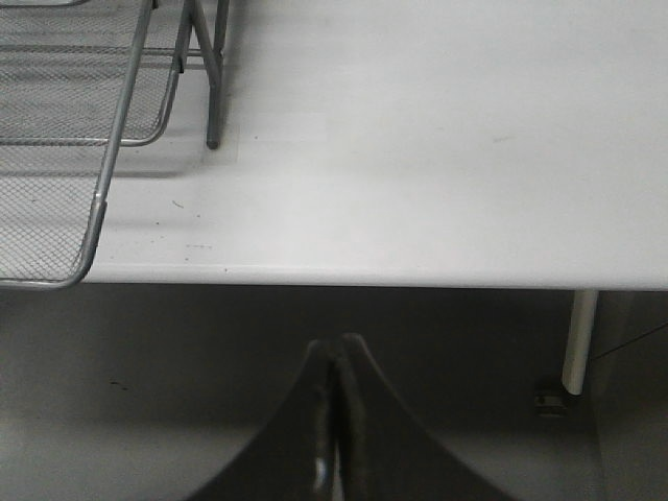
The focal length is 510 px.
d_depth(the table leg at (576, 338), the white table at (438, 157)) (inches): 12.5
